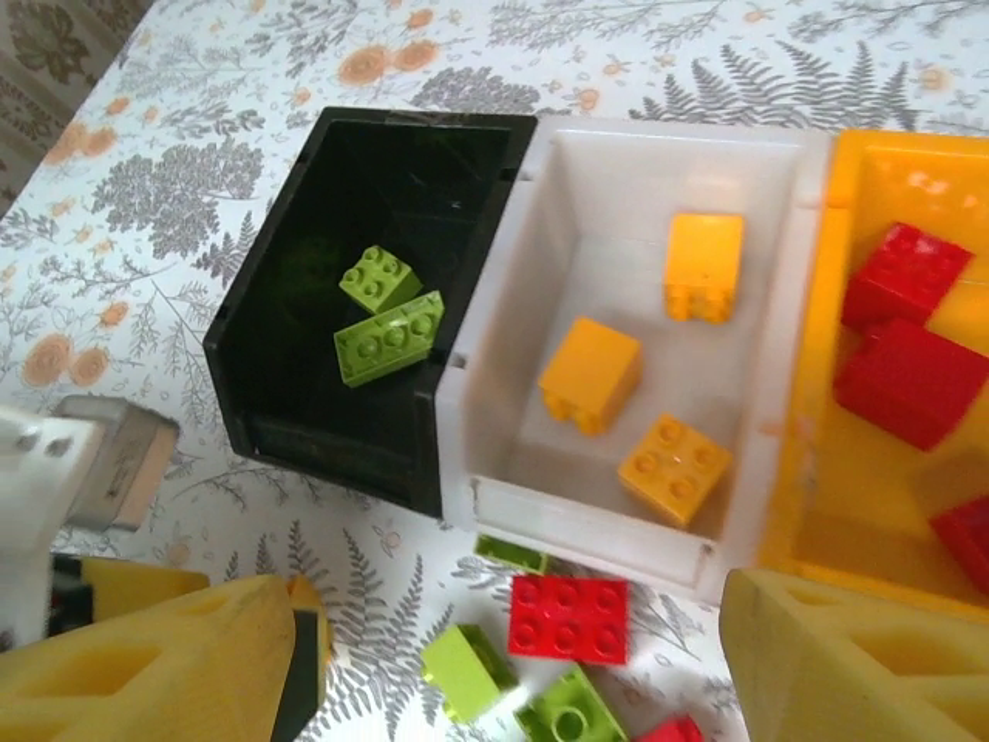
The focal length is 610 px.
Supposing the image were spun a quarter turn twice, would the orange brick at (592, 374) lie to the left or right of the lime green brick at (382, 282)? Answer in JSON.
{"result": "left"}
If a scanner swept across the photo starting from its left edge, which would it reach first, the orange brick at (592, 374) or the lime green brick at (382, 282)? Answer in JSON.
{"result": "the lime green brick"}
